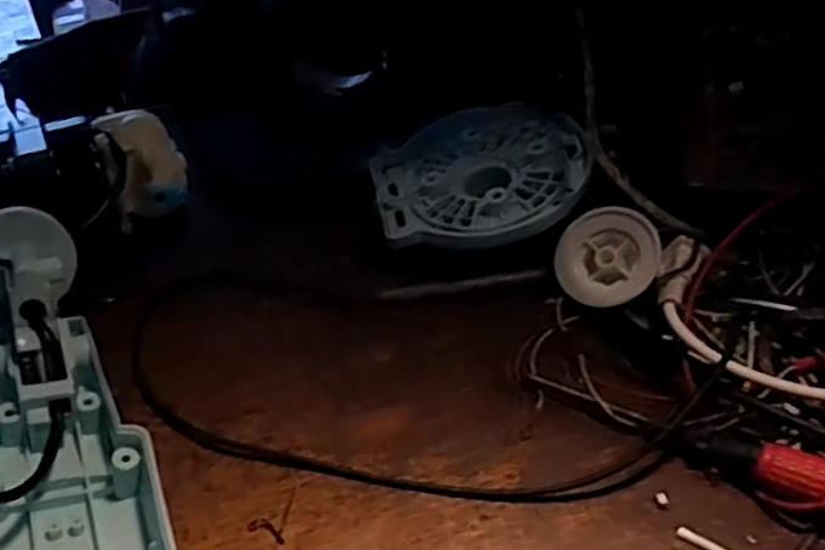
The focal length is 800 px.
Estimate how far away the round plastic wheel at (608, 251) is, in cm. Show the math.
Edge pixels: (553, 257), (662, 257)
Real span ≈ 5.7 cm
Apparent span = 662 - 553 = 109 px
Depth = focal length · real span / apparent span = 800 · 5.7 / 109 = 41.8 cm
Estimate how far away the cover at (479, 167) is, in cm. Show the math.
Edge pixels: (375, 202), (590, 159)
Real span ≈ 13.0 cm
Apparent span = √((590 - 375)² + (202 - 159)²) = 219 px
Depth = focal length · real span / apparent span = 800 · 13.0 / 219 = 47.5 cm
